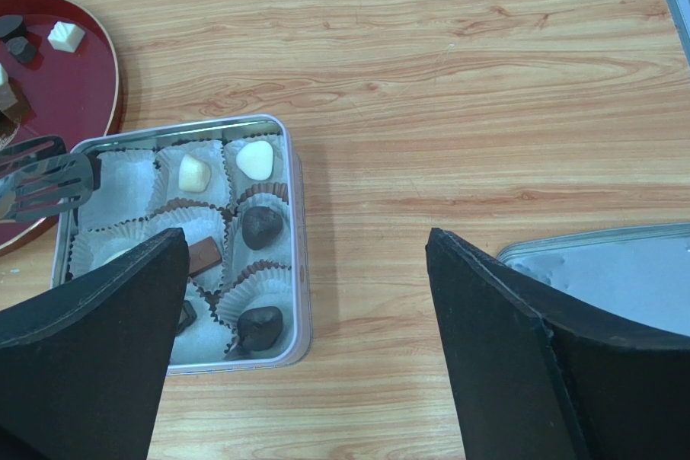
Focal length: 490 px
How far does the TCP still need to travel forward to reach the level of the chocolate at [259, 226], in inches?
5.3 in
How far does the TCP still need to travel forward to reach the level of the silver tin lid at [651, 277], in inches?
3.4 in
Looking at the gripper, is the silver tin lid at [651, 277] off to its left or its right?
right
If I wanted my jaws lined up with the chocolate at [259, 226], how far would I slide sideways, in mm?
left 37 mm
